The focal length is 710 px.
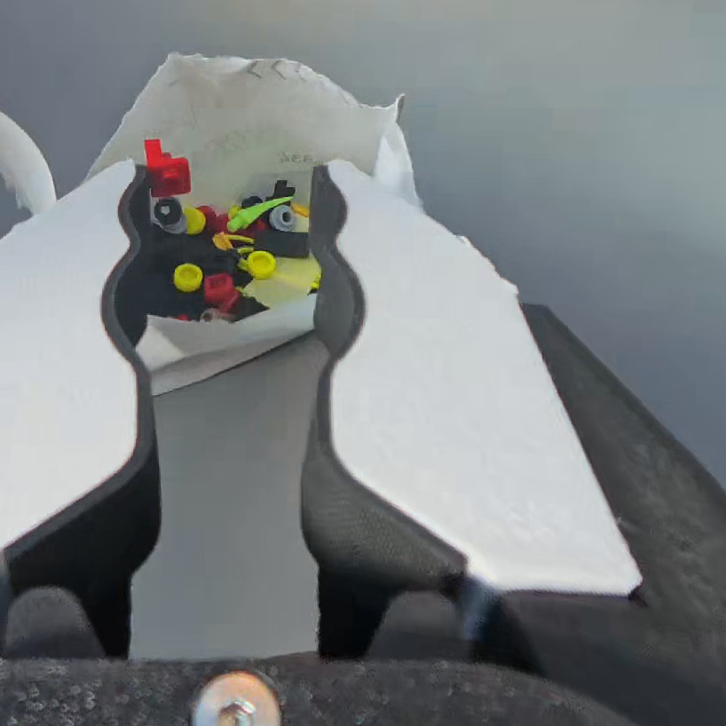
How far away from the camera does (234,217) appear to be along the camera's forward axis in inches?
7.88

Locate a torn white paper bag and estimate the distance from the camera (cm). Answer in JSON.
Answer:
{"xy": [258, 104], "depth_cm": 17.3}

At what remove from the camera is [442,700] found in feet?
0.191

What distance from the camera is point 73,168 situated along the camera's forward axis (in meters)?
0.223

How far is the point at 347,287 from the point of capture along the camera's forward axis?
9.8 centimetres

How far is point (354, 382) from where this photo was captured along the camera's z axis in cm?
8.4
